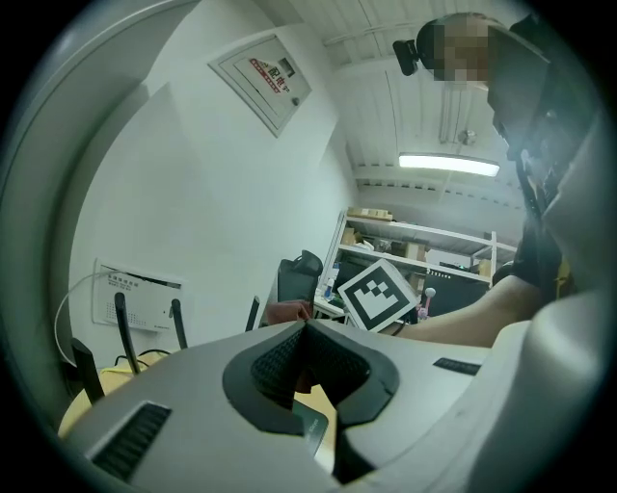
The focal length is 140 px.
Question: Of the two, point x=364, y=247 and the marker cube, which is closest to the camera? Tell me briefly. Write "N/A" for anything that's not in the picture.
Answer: The marker cube.

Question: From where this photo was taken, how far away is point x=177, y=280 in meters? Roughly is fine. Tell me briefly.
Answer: Maybe 0.4 meters.

